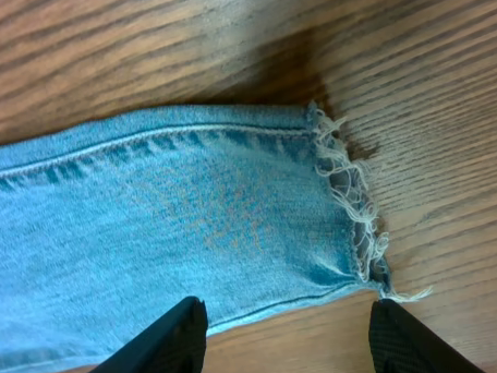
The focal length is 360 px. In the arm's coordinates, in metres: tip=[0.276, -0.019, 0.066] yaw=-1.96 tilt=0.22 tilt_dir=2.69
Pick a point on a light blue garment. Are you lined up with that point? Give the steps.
Light blue garment: at (121, 215)
Where the gripper would land: (290, 167)
Error right in the image ~ -0.082 m
Error up in the image ~ -0.029 m
Image right, in the arm's axes = (cos(yaw), sin(yaw)) = (cos(-1.96), sin(-1.96)) = (-0.379, -0.925)
Image up, in the arm's axes = (-sin(yaw), cos(yaw)) = (0.925, -0.379)
Move = error right * image right + error up * image up = -0.082 * (-0.379, -0.925) + (-0.029) * (0.925, -0.379) = (0.004, 0.087) m
New position = tip + move = (0.276, -0.019) + (0.004, 0.087) = (0.280, 0.068) m
Length of the move = sqrt(0.004**2 + 0.087**2) = 0.087 m
Lined up (within 0.02 m)? 0.087 >= 0.02, so no
